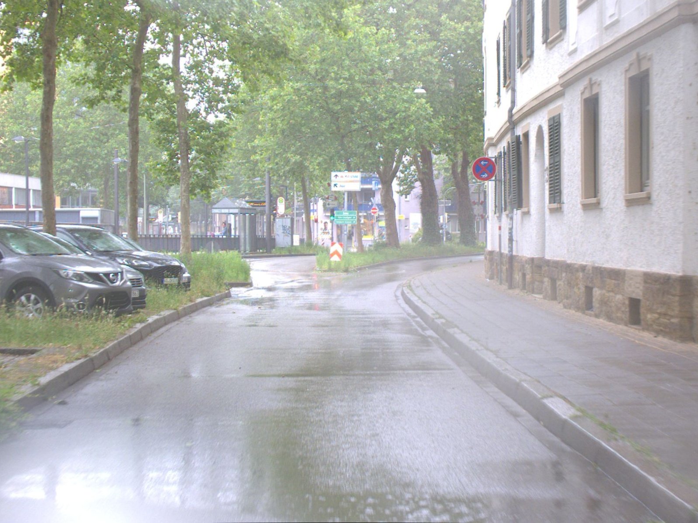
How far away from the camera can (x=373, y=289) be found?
6887cm

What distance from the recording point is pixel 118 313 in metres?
19.7

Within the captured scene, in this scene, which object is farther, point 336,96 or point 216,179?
point 336,96

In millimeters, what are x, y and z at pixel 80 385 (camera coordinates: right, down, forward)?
(-2717, 1254, 15106)

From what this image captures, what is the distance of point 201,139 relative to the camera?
154ft

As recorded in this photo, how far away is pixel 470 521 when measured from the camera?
330 inches

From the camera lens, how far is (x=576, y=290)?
2562 cm

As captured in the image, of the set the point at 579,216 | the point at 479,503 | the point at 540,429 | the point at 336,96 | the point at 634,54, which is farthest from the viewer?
the point at 336,96

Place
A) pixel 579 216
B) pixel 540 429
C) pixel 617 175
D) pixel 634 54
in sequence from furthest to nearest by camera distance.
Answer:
1. pixel 579 216
2. pixel 617 175
3. pixel 634 54
4. pixel 540 429

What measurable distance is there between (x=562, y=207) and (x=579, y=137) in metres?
2.15

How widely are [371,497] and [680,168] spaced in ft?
31.8

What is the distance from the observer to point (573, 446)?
10.9 metres

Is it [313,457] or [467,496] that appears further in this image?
[313,457]

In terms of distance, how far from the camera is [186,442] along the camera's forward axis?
455 inches

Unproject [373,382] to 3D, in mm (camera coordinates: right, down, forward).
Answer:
(1142, 5542, 68779)

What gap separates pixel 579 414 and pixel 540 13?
810 inches

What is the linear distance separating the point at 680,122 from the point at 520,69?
17.8 meters

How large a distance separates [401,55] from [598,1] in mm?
53400

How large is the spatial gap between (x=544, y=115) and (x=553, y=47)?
171 centimetres

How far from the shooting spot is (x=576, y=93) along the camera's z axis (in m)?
25.7

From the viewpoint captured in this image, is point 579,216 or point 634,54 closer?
point 634,54

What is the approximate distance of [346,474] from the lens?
9932mm

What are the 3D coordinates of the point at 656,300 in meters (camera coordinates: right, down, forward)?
(3.81, 0.48, 18.57)
